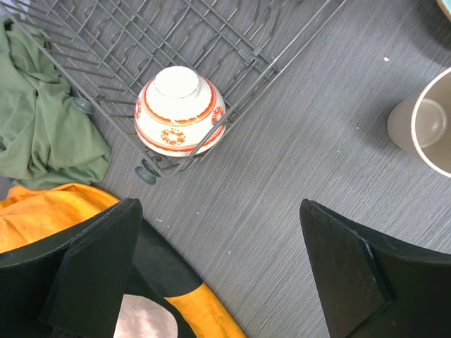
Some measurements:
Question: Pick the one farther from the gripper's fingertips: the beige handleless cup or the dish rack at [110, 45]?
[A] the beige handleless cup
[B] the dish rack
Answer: [B] the dish rack

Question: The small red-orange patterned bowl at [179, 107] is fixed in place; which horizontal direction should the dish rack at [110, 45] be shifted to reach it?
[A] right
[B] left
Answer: [A] right

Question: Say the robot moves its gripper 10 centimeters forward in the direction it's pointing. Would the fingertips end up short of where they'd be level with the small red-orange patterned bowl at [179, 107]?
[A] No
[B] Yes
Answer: [B] Yes

